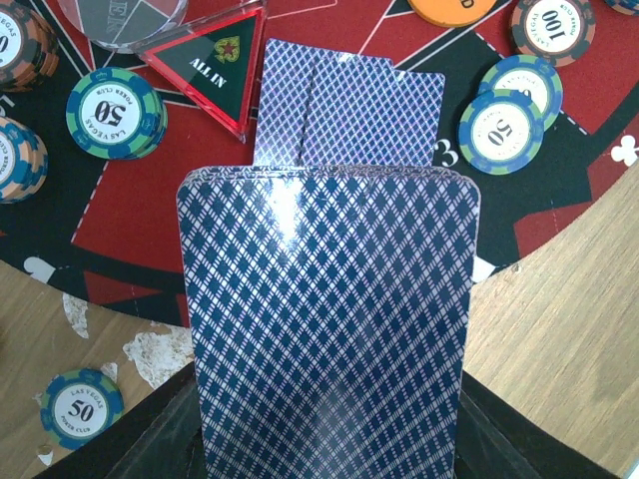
Q1. Report the depth value at the surface at [400, 228]. Answer in m.
A1. 0.066

Q2. what is distance of the surface at [447, 372] to the camera
Answer in m.
A2. 0.072

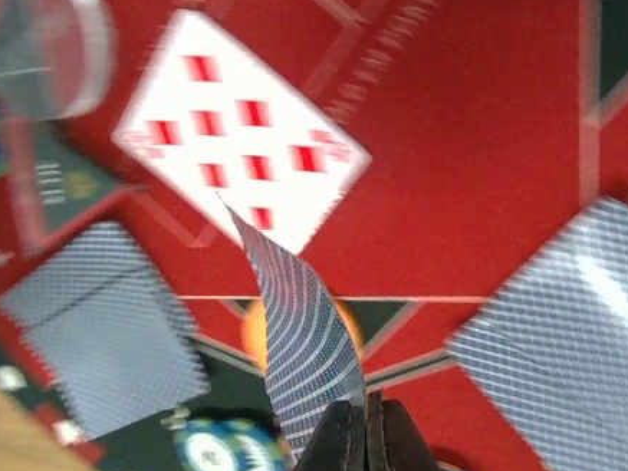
Q3. Report the depth value at the surface at [275, 204]. Answer in m.
A3. 0.219

Q4. what is distance of the surface at [167, 395] to the camera
Answer in m.
A4. 0.260

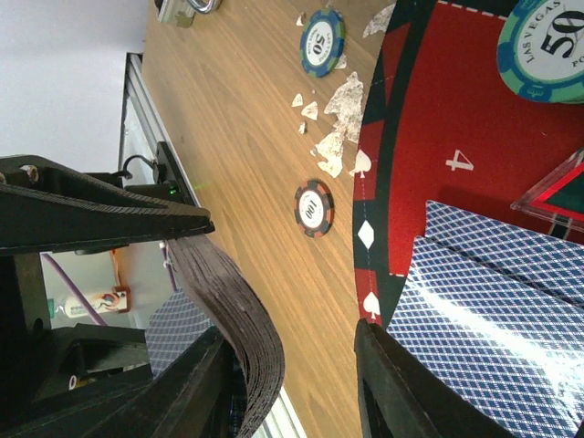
Q5. Report the depth value at the surface at [412, 151]. Answer in m.
A5. 0.178

Q6. what is distance of the surface at [133, 37] to the camera
Answer in m.
A6. 0.573

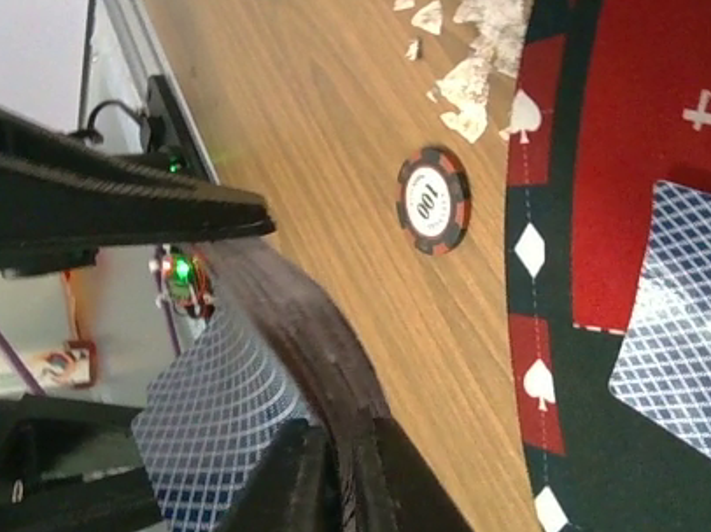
Q7. Report the depth value at the surface at [69, 6]. Answer in m.
A7. 0.662

Q8. what is distance of the surface at [20, 142] to the camera
Answer in m.
A8. 0.145

